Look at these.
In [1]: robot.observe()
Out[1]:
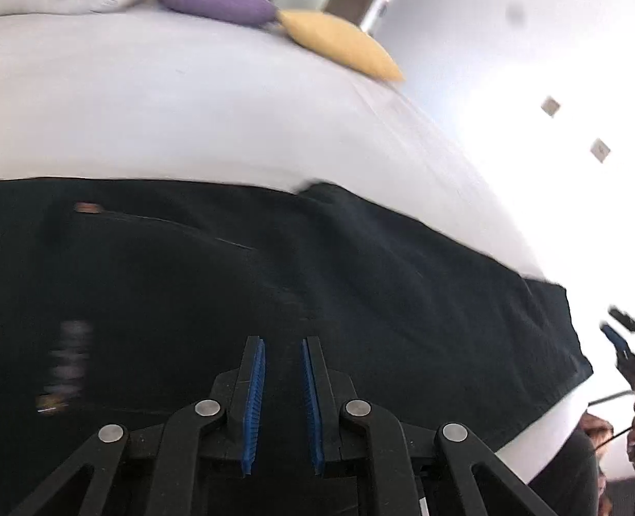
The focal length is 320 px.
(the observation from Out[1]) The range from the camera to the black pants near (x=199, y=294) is 0.14 meters.
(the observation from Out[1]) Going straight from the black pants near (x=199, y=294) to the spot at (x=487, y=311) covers 0.23 meters.
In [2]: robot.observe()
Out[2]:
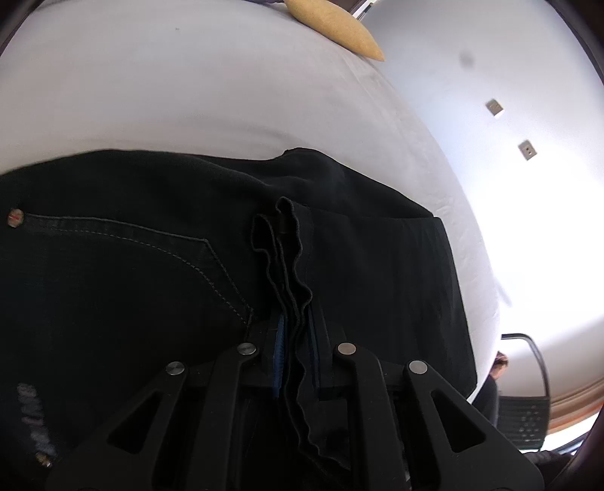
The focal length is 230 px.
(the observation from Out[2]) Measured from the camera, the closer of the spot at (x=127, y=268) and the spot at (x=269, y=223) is the spot at (x=127, y=268).
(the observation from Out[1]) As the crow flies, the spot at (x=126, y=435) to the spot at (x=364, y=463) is 0.06 meters.
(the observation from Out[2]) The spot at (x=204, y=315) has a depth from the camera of 0.10 meters.
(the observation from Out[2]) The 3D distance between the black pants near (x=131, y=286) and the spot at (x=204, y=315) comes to 0.04 meters.
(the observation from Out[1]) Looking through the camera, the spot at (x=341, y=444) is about 0.07 meters away.
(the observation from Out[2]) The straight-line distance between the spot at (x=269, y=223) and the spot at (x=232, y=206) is 0.02 meters.
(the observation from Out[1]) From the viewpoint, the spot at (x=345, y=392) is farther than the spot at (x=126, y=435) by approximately 0.03 meters.
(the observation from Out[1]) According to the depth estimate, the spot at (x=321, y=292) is 0.18 meters from the camera.
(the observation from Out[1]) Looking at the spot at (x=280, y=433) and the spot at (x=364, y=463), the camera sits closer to the spot at (x=364, y=463).
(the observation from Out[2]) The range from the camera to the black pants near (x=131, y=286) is 0.09 meters.
